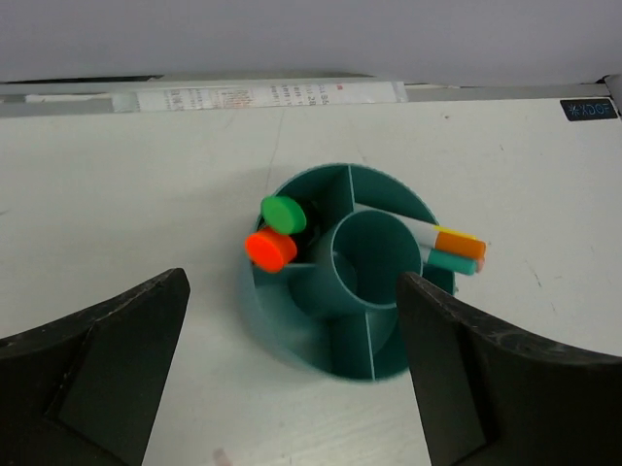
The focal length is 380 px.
Checking: how far is the green cap seen at [283, 214] from my camera right now, in centimeters? Just the number.
22.4
Checking: how far is the orange cap seen at [271, 249] from my camera right now, in centimeters? Just the number.
21.5
How far should the jaws open to grab the orange cap seen at [271, 249], in centimeters? Just the number.
3.1
